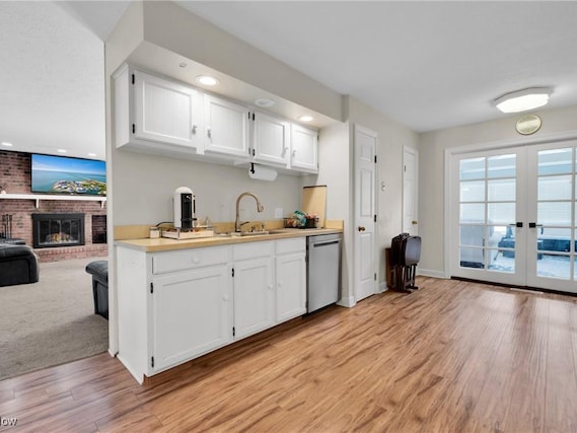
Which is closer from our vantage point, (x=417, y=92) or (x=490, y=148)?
(x=417, y=92)

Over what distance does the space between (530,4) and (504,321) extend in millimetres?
2809

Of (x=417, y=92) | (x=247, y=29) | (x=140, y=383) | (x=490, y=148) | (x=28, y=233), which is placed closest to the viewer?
(x=140, y=383)

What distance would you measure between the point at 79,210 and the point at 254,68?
7.19 meters

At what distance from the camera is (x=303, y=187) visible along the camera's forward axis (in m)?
3.81

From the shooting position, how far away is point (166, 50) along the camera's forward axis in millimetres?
1871

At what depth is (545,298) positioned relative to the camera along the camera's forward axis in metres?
3.80

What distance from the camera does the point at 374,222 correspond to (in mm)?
3964

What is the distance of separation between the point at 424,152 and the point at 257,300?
4.20 meters

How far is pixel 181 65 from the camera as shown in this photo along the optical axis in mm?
2058

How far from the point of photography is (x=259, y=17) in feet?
6.83

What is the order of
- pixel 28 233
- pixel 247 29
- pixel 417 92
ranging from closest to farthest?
pixel 247 29
pixel 417 92
pixel 28 233

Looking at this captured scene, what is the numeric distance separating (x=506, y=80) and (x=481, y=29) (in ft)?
4.00

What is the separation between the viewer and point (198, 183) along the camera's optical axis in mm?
2717

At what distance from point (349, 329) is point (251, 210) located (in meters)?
1.60

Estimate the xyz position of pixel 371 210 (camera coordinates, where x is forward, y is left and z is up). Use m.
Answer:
(3.87, -1.13, 0.08)

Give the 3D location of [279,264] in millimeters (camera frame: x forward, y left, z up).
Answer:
(2685, 89, -450)

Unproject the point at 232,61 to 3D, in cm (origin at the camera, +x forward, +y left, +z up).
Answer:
(225, 45, 123)

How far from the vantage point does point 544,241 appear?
412cm

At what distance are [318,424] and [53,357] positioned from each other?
2133 millimetres

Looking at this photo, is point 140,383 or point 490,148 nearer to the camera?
point 140,383

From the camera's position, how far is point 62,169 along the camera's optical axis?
23.0 feet

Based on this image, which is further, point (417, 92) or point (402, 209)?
point (402, 209)
